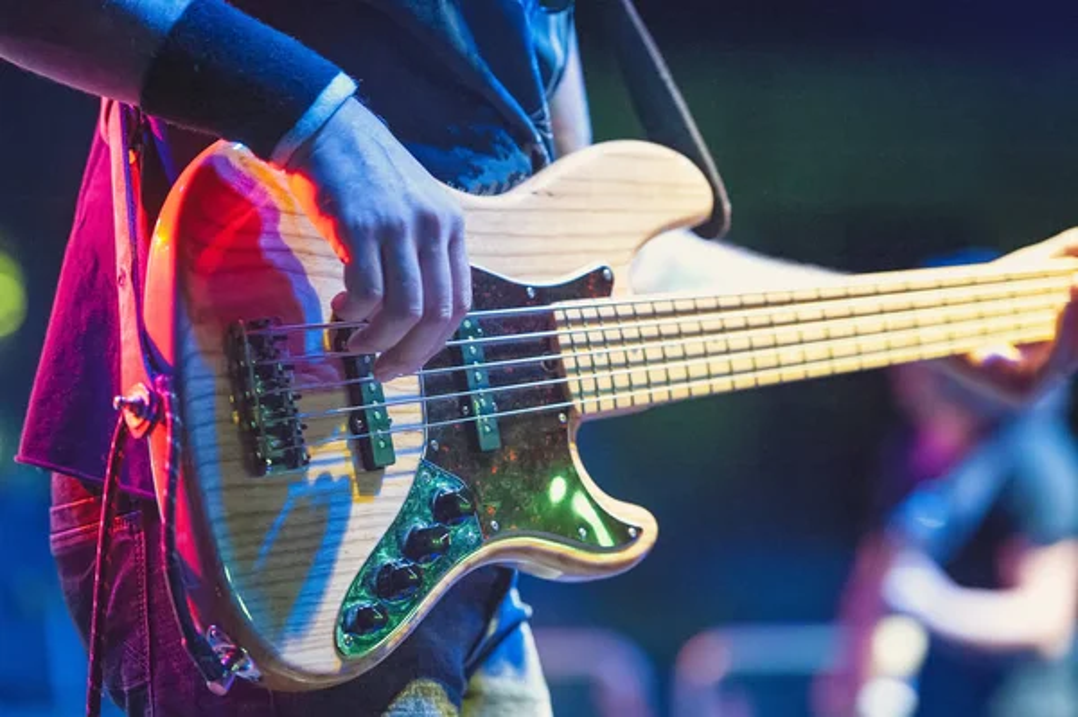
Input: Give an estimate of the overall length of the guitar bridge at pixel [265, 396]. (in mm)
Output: about 102 mm
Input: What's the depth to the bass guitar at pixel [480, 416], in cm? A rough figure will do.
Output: about 126 cm
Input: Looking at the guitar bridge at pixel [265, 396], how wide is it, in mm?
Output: about 43 mm
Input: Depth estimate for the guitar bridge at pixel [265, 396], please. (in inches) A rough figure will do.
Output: about 44 in
